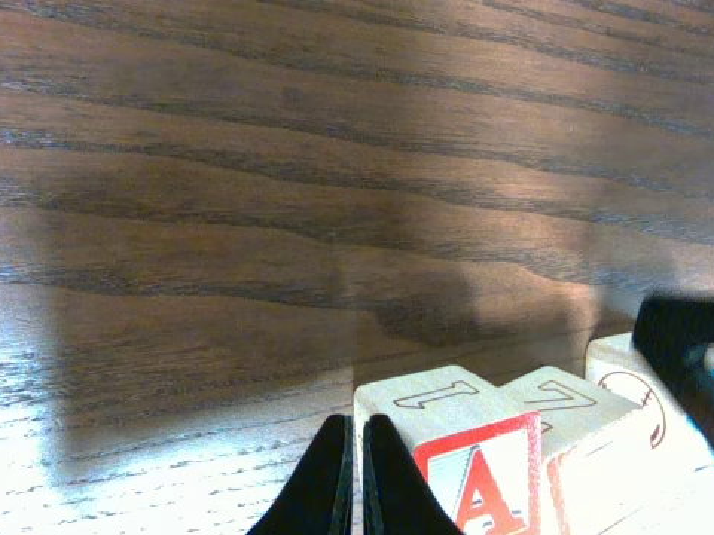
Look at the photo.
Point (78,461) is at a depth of 9.4 centimeters.
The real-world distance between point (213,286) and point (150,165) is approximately 2.6 centimeters.
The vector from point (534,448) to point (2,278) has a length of 10.6 centimeters.
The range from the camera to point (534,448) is 9.6 centimeters.
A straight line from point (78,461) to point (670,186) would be 17.0 centimeters long.
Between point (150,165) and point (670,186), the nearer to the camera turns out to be point (150,165).
